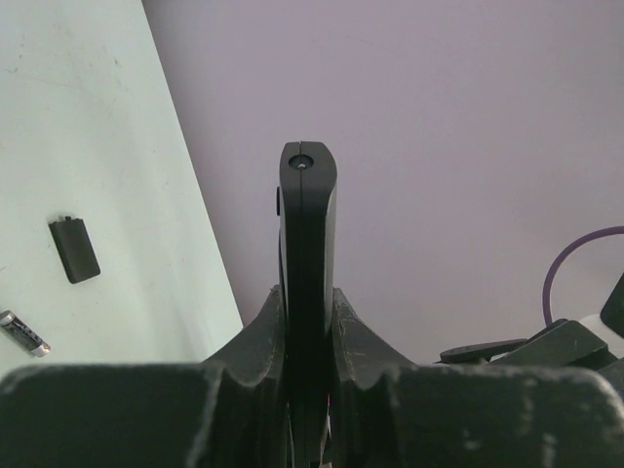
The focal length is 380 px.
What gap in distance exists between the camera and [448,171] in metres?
0.719

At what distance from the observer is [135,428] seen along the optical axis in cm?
3.3

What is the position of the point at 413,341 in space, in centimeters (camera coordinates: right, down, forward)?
(20.4, 21.6, 78.6)

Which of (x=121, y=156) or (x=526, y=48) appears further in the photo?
(x=526, y=48)

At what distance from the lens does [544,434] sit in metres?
0.034

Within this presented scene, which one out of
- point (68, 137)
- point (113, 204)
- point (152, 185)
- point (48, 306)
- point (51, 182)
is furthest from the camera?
point (152, 185)

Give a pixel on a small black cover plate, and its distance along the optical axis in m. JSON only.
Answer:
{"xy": [74, 249], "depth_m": 0.342}

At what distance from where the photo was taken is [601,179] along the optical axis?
706 mm

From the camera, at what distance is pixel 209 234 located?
70.1cm

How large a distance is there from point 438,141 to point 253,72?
1.228ft

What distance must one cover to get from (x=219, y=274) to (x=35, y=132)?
404 mm

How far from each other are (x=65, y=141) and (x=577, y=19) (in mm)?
820

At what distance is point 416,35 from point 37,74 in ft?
1.954

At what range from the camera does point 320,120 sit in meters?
0.727

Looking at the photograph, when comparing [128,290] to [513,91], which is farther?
[513,91]

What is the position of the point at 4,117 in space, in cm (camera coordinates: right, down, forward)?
(-25.4, -9.8, 30.8)

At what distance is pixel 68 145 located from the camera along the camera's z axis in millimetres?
377

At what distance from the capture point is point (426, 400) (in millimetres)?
35
